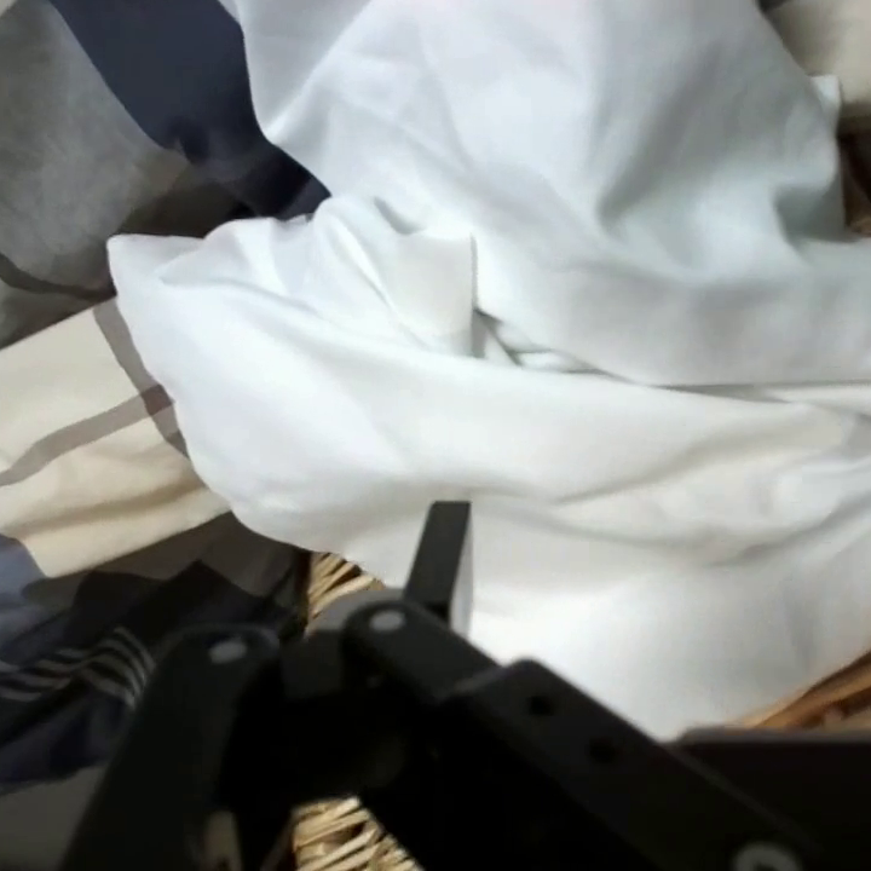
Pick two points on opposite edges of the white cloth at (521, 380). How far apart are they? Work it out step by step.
Physical size ≈ 19.7 cm
Edges: (351, 558), (809, 80)
Size in pixels = sqrt((809 - 351)^2 + (558 - 80)^2) = 662 px
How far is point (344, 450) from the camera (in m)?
0.247
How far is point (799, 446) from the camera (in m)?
0.236
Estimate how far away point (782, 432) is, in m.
0.231
